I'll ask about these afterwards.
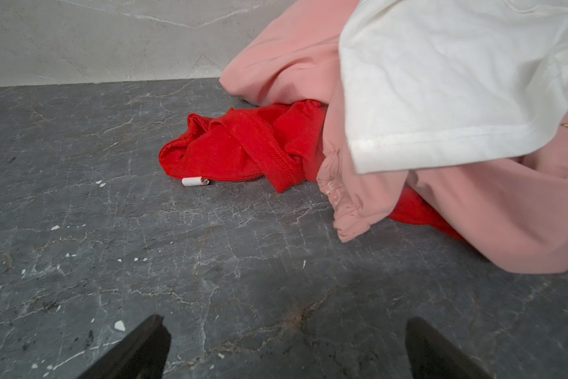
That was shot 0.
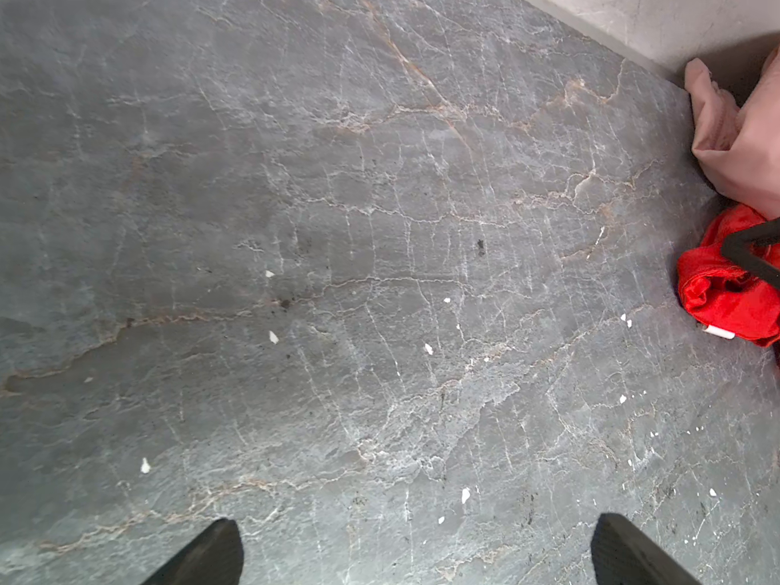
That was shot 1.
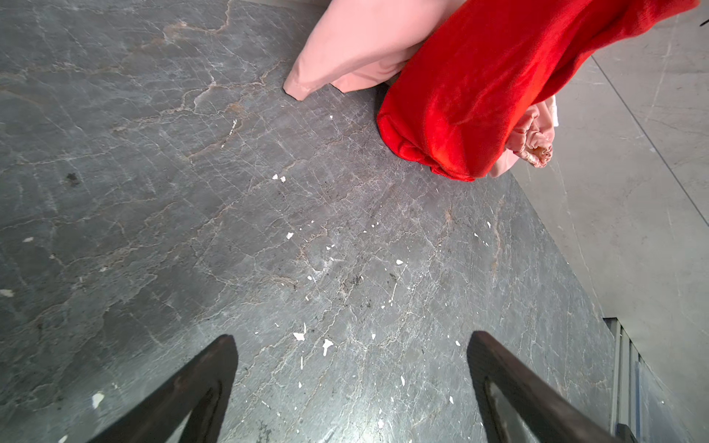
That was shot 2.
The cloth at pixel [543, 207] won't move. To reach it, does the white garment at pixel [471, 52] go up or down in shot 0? Down
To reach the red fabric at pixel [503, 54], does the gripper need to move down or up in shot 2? Up
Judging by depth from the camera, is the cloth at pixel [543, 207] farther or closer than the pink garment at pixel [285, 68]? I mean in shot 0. Closer
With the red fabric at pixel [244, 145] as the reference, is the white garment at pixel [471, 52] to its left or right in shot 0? Right
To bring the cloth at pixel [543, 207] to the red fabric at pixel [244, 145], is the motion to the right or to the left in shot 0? Left
